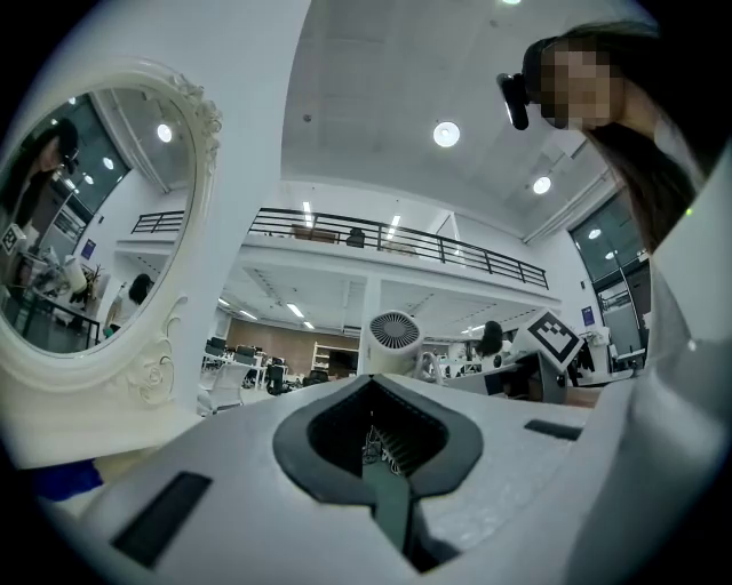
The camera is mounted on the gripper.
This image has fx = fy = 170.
Prompt: How much distance separates the camera from the dryer located at x=394, y=341? Answer in m.
Response: It's 0.19 m away.

Prompt: Can you tell how far pixel x=443, y=261 is from the camera? Answer in m.
Response: It's roughly 3.34 m from the lens.

Prompt: Relative to the camera, is pixel x=372, y=333 nearer than pixel x=262, y=225? True or false?
Response: true

Prompt: What distance is pixel x=303, y=139 from the camera at? Answer in m.
Response: About 3.28 m from the camera.

Prompt: Between pixel x=303, y=139 and pixel x=372, y=333, how far is it? Answer in m.
Response: Best guess: 5.09 m.

Prompt: If I'm looking through this camera, how far away is pixel x=305, y=270? Answer in m.
Response: It's 2.73 m away.

Prompt: Is pixel x=474, y=319 or is pixel x=454, y=182 the farther one from the camera?
Response: Pixel x=474, y=319 sits farther back.

Prompt: Estimate the true distance between pixel x=262, y=225 and the dryer located at x=394, y=341. Answer in m.
Response: Roughly 3.71 m in a straight line.

